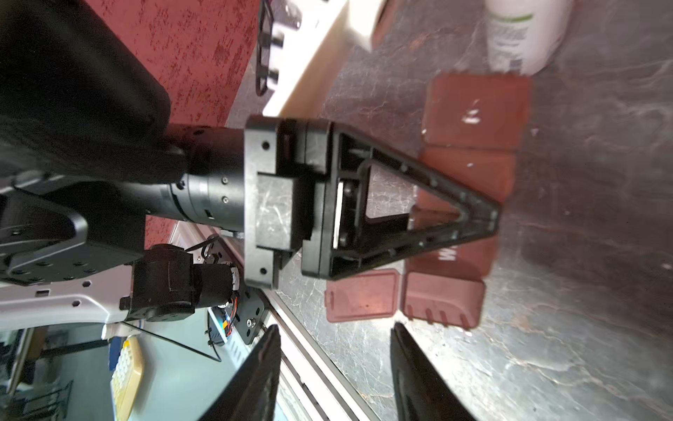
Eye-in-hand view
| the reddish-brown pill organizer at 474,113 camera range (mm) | 102 |
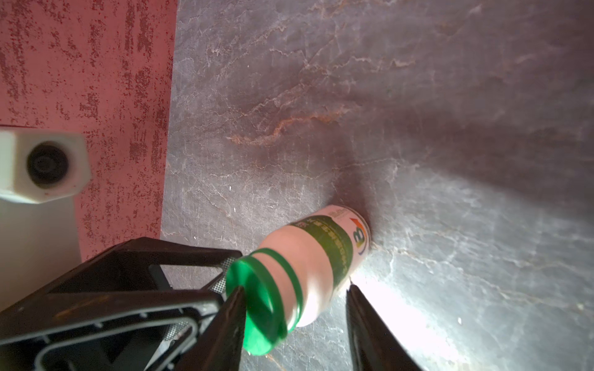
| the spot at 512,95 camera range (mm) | 115 |
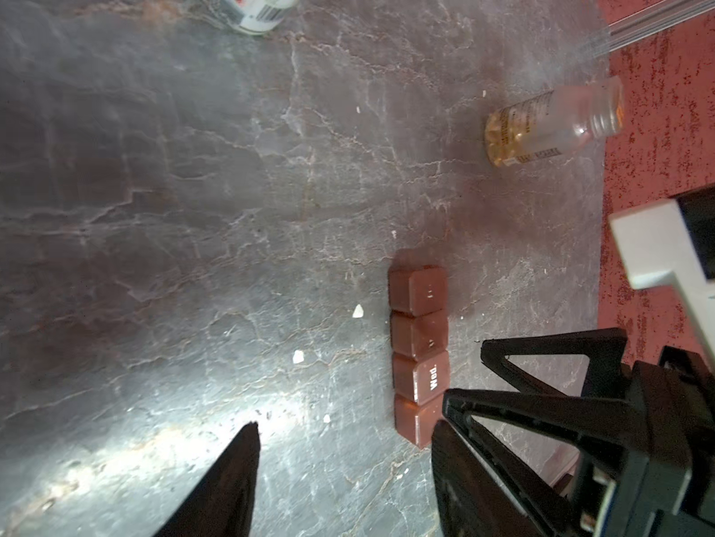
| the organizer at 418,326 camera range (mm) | 203 |
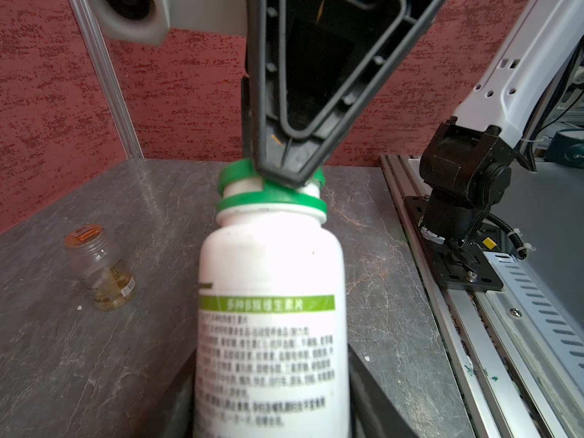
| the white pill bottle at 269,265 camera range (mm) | 67 |
